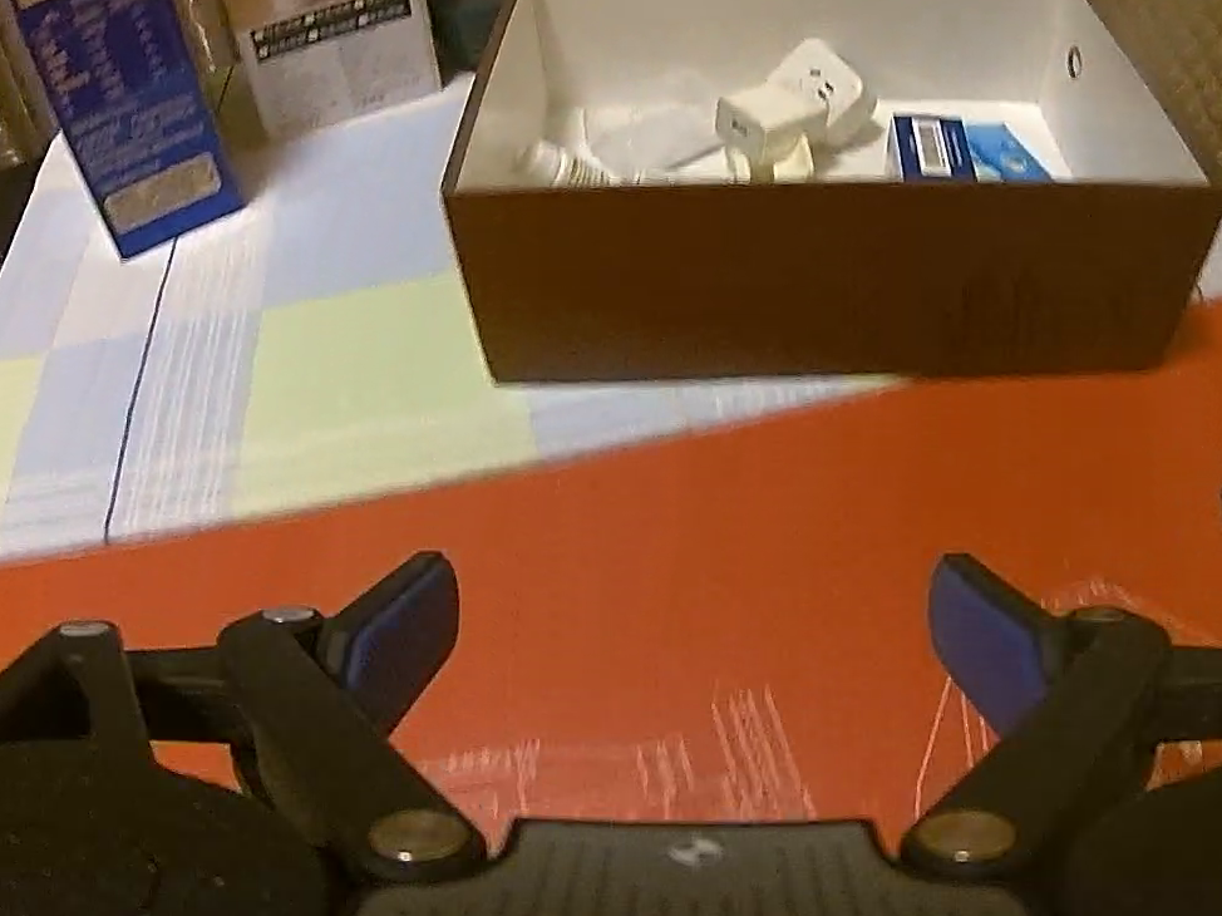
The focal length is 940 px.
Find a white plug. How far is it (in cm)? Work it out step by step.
Position in the image: (807, 68)
Edge pixels: (794, 50), (859, 139)
Size in pixels = √((859 - 794)² + (139 - 50)²) = 110 px
Real size ≈ 6.9 cm
Distance from the camera = focal length × real size / size in pixels = 940 × 6.9 / 110 = 59.0 cm
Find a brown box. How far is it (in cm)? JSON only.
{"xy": [877, 272], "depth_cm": 38.7}
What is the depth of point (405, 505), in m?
0.397
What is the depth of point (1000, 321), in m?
0.411
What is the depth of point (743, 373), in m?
0.436
